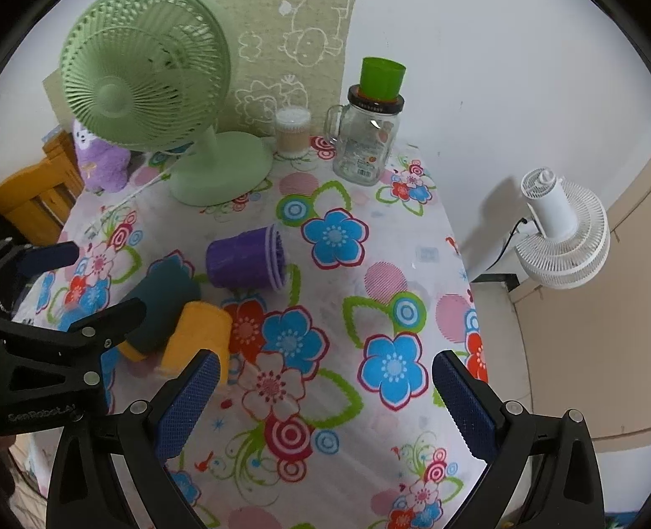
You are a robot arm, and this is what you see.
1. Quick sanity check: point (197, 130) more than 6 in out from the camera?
Yep
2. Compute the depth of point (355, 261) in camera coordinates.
About 311 mm from the camera.
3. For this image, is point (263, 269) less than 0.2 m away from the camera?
Nope
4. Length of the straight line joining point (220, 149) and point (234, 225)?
It comes to 151 mm.
